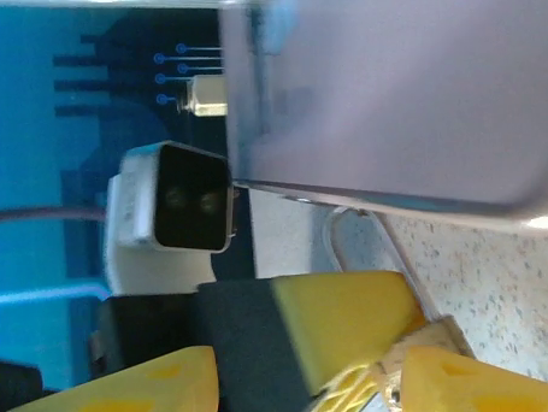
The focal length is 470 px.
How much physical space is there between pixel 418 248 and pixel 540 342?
84 mm

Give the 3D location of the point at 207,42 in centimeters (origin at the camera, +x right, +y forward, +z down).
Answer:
(-11.9, 85.2, -29.5)

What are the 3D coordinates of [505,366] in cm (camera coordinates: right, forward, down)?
(8.7, 17.3, 6.1)

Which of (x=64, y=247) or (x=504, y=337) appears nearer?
(x=504, y=337)

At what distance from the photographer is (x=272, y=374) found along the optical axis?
0.442 ft

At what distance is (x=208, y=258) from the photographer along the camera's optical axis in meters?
0.208

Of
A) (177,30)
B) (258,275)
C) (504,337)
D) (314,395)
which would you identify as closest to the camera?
(314,395)

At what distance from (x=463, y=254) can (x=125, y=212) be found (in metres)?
0.138

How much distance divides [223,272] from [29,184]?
0.341 m

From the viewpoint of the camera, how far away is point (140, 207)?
17.8 cm

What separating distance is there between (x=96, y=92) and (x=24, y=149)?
0.148 meters

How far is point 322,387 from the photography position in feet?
0.413

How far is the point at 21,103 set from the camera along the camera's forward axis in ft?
2.567

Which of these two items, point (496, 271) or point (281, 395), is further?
point (496, 271)

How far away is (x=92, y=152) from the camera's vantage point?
0.794 metres

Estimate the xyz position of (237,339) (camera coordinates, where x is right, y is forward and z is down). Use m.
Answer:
(-0.011, 0.145, 0.040)

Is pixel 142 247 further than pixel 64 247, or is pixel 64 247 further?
pixel 64 247

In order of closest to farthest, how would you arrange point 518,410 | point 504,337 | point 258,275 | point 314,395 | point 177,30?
point 518,410 < point 314,395 < point 504,337 < point 258,275 < point 177,30

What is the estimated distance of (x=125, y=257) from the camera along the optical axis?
18.4cm

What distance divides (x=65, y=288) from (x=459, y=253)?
70.7cm

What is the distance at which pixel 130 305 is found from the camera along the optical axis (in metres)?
0.159

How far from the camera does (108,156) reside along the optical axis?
79.9 cm

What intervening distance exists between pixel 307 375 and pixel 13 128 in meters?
0.795
